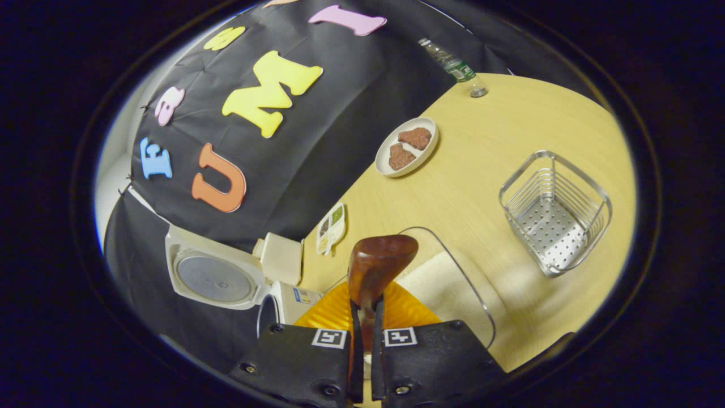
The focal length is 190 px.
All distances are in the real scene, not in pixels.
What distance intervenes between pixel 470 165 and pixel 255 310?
1.186 metres

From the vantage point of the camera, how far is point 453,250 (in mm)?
230

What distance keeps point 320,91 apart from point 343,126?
6.99 inches

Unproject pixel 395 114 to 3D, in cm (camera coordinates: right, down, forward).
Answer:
(11.8, -38.4, 55.8)

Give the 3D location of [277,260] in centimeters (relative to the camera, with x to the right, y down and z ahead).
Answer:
(-30.0, 20.9, 55.7)

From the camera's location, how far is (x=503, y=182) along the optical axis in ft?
0.675

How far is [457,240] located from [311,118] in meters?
0.611

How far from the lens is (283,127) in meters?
0.554

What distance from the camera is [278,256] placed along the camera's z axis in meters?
0.573

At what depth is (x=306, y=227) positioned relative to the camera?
81.1 centimetres

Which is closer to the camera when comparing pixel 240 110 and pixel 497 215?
pixel 497 215

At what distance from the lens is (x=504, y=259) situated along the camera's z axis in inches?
6.32

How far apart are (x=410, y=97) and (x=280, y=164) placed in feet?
1.869

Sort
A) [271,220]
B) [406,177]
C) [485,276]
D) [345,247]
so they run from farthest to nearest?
[271,220] → [345,247] → [406,177] → [485,276]

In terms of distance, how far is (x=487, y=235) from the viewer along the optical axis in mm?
197

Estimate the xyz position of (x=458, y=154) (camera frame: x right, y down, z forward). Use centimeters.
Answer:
(18.9, -12.0, 30.6)

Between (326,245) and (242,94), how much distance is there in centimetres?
74.0

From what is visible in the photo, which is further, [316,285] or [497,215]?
[316,285]

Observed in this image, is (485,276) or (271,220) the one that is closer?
(485,276)

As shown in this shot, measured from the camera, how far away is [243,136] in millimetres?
543

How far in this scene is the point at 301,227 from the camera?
0.807m

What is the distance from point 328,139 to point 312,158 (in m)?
0.100

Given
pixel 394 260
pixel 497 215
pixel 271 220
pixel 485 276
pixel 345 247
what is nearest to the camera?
pixel 394 260
